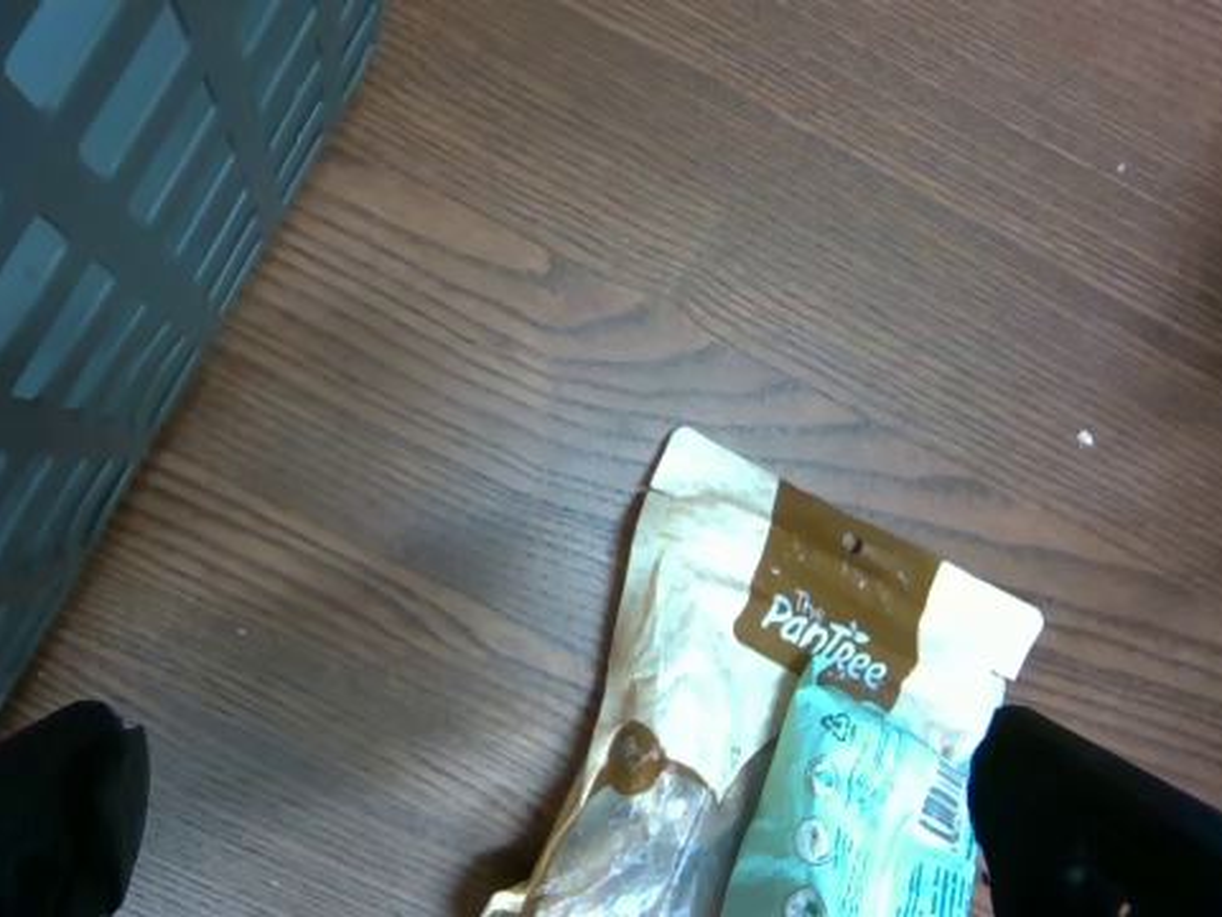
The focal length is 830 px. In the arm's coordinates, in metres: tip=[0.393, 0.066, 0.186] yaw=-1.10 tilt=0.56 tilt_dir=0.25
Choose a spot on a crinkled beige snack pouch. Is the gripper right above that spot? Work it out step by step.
Crinkled beige snack pouch: pixel (767, 584)
Where the gripper would land: (453, 606)
Error right in the picture ≈ 0.106 m
Error up in the picture ≈ 0.009 m
Picture right, in the arm's axes = (cos(yaw), sin(yaw)) = (cos(-1.10), sin(-1.10)) = (0.454, -0.891)
Picture up, in the arm's axes = (-sin(yaw), cos(yaw)) = (0.891, 0.454)
Move = error right × picture right + error up × picture up = 0.106 × (0.454, -0.891) + 0.009 × (0.891, 0.454) = (0.056, -0.090) m
Goal = tip + move = (0.393, 0.066) + (0.056, -0.090) = (0.449, -0.024) m
Distance to move = √(0.056² + (-0.090)²) = 0.106 m
Lined up (within 0.02 m)? 0.106 ≥ 0.02, so no
